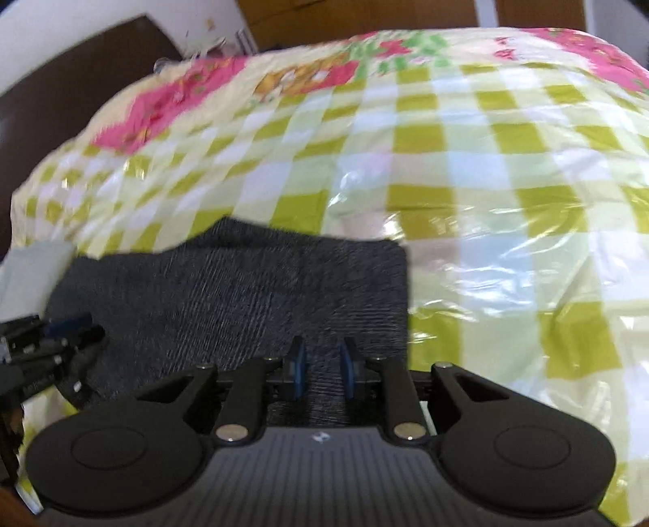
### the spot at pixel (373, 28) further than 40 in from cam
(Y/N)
Y.

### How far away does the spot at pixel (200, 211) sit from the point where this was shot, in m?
About 0.335 m.

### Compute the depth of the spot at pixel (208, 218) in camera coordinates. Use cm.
About 31.8 cm.

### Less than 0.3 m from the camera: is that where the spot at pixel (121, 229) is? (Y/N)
N.

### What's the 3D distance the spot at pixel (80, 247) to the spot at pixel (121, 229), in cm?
About 14.2 cm.

